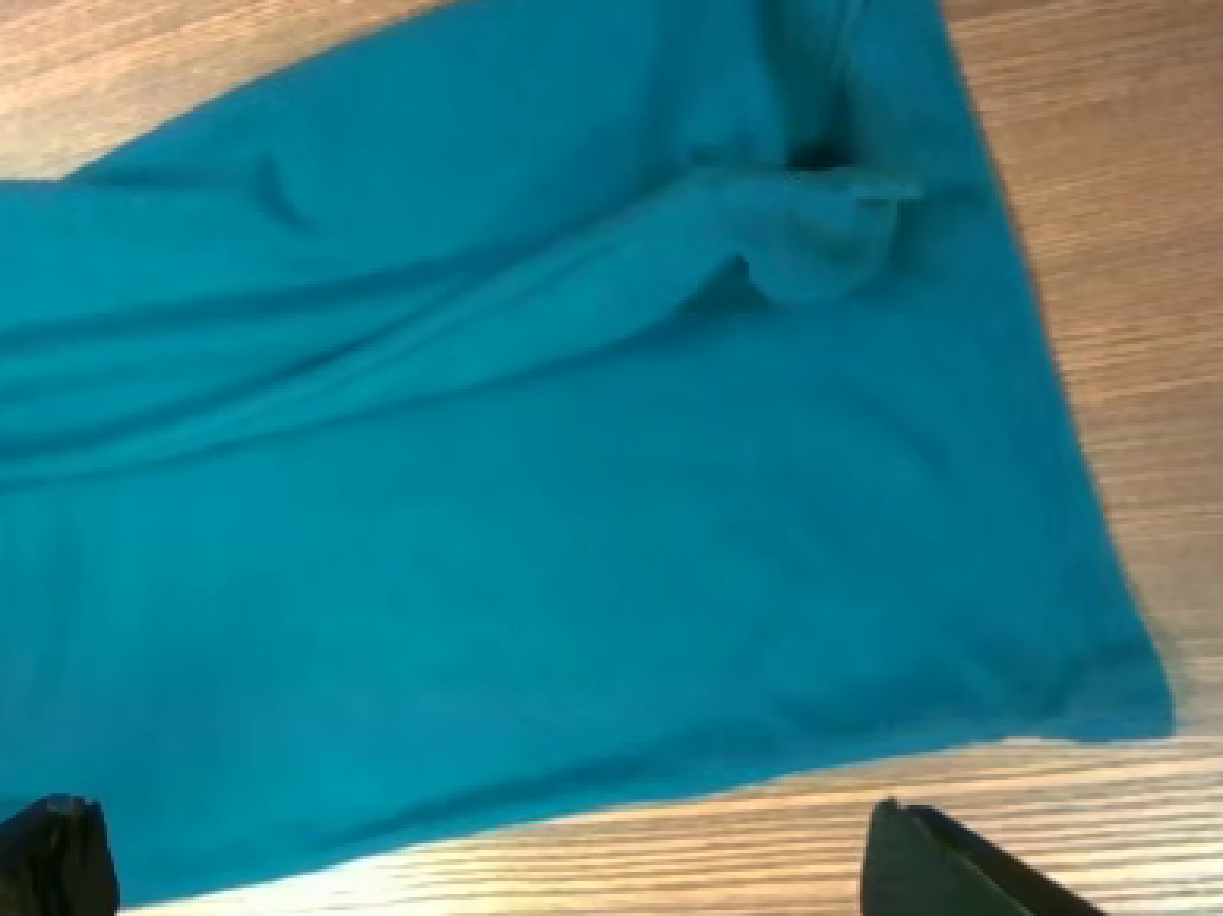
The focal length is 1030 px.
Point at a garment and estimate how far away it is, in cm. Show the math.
Location: (421, 465)
Edges: (228, 95), (355, 855)
Size in the image = √((355 − 228)² + (855 − 95)²) = 771 px
Physical size ≈ 31.1 cm
Distance from the camera = focal length × physical size / size in the image = 1030 × 31.1 / 771 = 41.5 cm
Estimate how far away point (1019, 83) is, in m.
0.347
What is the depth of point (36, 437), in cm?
43.5
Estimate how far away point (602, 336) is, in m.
0.354
